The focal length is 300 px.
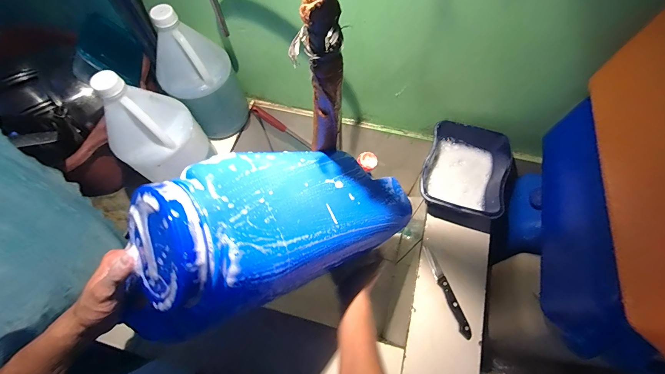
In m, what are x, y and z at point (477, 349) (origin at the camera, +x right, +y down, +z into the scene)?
(0.267, 0.299, 0.547)

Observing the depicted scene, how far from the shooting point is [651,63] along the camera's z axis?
0.355m

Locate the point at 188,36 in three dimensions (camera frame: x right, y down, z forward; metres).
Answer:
(-0.279, -0.291, 0.574)

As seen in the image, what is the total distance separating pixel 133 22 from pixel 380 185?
0.696 meters

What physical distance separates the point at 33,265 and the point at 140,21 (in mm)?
566

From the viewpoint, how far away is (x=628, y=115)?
0.374 meters

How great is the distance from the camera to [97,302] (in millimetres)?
311

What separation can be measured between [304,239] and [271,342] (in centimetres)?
37.0

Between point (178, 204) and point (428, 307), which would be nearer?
point (178, 204)

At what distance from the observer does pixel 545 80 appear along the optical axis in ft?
1.752

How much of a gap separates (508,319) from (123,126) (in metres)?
0.817

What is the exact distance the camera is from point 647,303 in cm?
30.6

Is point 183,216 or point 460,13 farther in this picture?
point 460,13

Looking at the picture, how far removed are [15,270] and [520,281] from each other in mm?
796

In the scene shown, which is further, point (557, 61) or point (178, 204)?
point (557, 61)

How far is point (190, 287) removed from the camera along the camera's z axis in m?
0.260

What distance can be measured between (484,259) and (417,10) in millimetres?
488

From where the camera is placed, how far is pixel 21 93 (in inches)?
24.73

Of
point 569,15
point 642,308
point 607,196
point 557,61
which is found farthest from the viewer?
point 557,61

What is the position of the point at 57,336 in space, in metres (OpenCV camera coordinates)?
(-0.292, 0.159, 0.315)

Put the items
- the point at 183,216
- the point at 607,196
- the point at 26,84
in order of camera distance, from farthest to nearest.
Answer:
1. the point at 26,84
2. the point at 607,196
3. the point at 183,216

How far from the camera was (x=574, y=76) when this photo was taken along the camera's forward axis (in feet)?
1.668

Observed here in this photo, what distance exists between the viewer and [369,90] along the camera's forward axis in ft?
2.156
